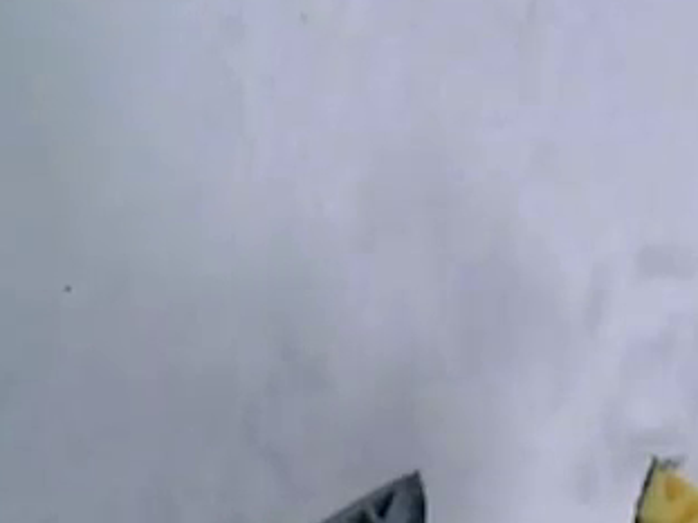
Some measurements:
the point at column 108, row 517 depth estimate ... 6.7 inches
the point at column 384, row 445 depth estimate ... 6.5 inches
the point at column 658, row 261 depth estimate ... 6.4 inches
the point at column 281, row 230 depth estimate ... 6.8 inches
